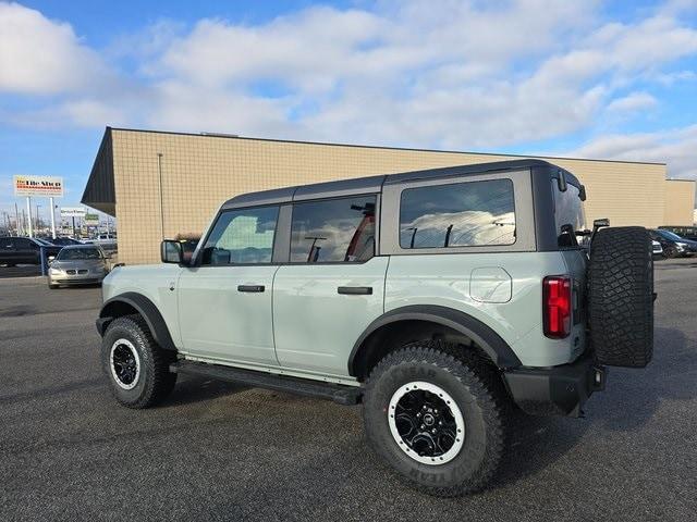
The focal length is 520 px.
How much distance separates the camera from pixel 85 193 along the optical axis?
117 feet

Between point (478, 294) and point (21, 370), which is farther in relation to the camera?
point (21, 370)

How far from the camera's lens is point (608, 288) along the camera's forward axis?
2.99m

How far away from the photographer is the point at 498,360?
2.94 metres

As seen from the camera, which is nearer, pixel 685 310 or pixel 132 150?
pixel 685 310

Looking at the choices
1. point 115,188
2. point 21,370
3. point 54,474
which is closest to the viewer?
point 54,474

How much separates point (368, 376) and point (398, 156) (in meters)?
23.4

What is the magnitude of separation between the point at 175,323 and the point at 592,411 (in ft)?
12.1

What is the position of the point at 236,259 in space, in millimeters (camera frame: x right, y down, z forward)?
(-934, -14, 4348)

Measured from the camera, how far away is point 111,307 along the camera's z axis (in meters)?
5.20

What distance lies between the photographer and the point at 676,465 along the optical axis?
3408 millimetres

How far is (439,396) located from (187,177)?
20.7 metres

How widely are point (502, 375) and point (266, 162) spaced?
21.7 meters

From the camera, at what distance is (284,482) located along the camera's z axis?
3271 millimetres

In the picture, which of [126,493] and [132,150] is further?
[132,150]

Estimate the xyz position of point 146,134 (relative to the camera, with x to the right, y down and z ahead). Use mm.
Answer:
(-8176, -5135, 21031)

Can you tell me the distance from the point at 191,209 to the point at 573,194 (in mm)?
20177

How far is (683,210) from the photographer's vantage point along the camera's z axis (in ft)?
135

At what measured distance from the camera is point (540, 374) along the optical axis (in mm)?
2889

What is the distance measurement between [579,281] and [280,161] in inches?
856

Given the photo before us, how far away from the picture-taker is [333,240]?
150 inches

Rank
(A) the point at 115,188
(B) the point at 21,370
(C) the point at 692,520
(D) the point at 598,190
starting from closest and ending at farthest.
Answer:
1. (C) the point at 692,520
2. (B) the point at 21,370
3. (A) the point at 115,188
4. (D) the point at 598,190

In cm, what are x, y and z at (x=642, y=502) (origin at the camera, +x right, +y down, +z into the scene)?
(167, 138, 295)
